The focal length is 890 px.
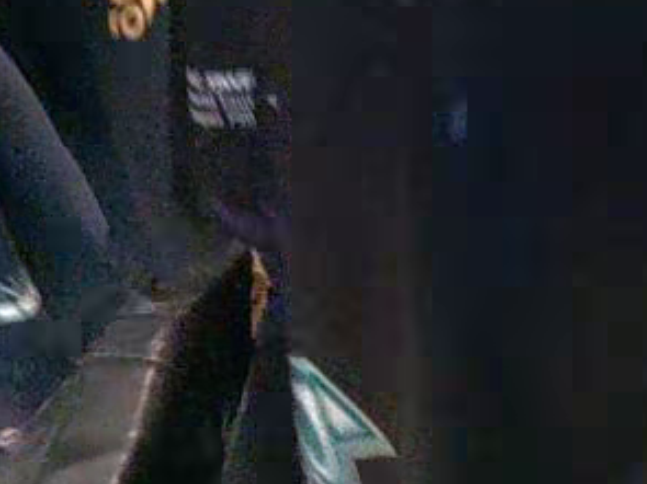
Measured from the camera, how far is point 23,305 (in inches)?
17.18

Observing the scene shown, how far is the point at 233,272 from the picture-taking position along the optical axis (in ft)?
0.32

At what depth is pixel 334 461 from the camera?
0.08m

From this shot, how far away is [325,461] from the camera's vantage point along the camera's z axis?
0.08 meters

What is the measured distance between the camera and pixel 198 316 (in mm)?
86

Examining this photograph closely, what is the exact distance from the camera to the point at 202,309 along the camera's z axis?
0.09 m

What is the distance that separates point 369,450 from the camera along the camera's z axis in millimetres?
77
